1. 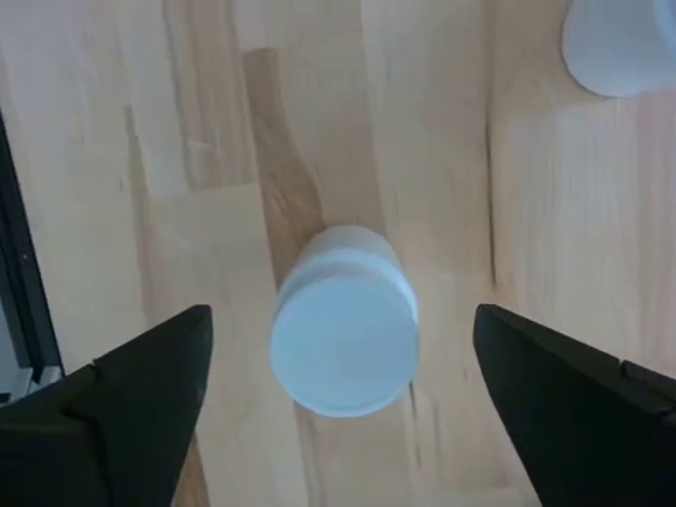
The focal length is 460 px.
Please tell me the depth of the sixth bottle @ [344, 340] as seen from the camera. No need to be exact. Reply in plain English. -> The distance from the camera to the sixth bottle @ [344, 340] comes out to 10 centimetres.
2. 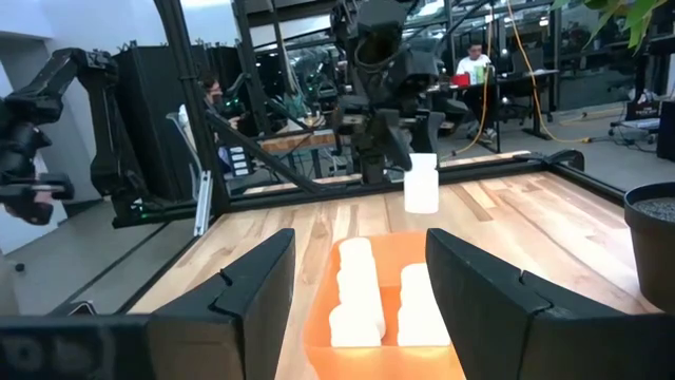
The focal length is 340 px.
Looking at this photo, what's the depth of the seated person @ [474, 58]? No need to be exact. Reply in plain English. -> The camera is separated from the seated person @ [474, 58] by 362 centimetres.
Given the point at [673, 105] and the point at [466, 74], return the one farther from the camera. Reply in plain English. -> Of the point at [673, 105] and the point at [466, 74], the one sitting further away is the point at [466, 74].
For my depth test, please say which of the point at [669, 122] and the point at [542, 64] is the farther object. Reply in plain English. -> Of the two, the point at [669, 122] and the point at [542, 64], the farther is the point at [542, 64].
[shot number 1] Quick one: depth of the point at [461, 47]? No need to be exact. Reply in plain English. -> The depth of the point at [461, 47] is 16 centimetres.
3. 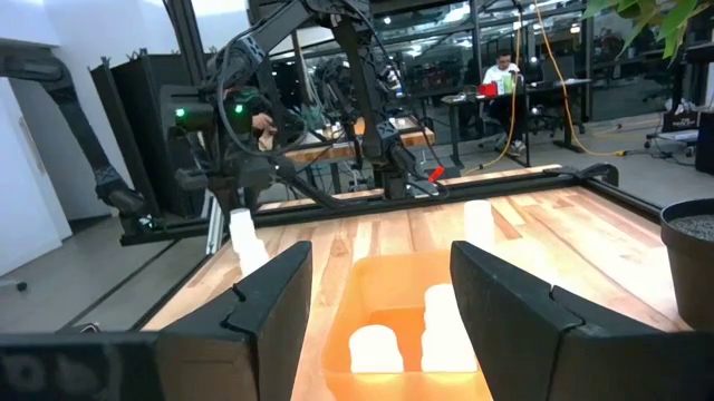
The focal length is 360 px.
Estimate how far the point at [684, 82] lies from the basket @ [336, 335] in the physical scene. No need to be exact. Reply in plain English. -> In the real scene, the basket @ [336, 335] and the point at [684, 82] are separated by 458 centimetres, point to point.
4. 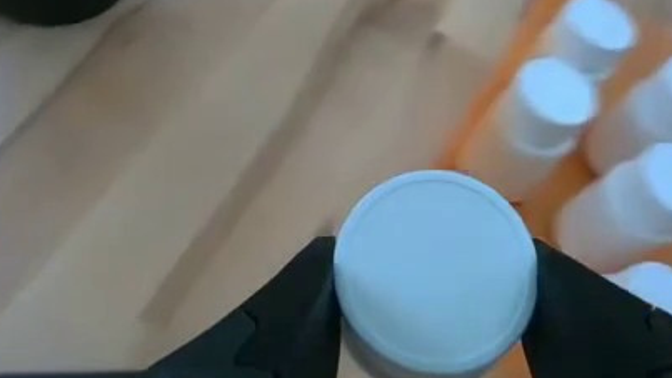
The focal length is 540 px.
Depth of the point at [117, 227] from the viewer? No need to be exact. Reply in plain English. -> From the viewpoint of this photo, the point at [117, 227] is 25 centimetres away.
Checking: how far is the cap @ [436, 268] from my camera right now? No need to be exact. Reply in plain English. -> The depth of the cap @ [436, 268] is 10 centimetres.
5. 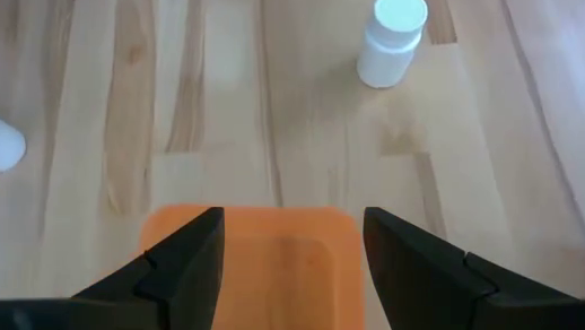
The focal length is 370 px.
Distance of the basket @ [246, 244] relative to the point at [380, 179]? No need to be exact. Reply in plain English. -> The distance from the point at [380, 179] to the basket @ [246, 244] is 11 centimetres.
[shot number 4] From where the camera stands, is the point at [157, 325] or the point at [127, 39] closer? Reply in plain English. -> Of the point at [157, 325] and the point at [127, 39], the camera is closer to the point at [157, 325].
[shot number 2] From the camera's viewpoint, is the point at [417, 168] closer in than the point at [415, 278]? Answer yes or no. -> No.
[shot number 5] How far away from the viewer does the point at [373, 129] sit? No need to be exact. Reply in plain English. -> The camera depth at the point at [373, 129] is 30 centimetres.
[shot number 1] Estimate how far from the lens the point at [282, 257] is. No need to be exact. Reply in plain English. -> The point at [282, 257] appears at a camera distance of 17 centimetres.
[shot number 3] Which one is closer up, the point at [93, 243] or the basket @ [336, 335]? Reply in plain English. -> Depth-wise, of the point at [93, 243] and the basket @ [336, 335], the nearer is the basket @ [336, 335].
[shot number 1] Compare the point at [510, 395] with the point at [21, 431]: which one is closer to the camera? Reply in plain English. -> Weighing the point at [510, 395] against the point at [21, 431] for camera distance, the nearer is the point at [21, 431].
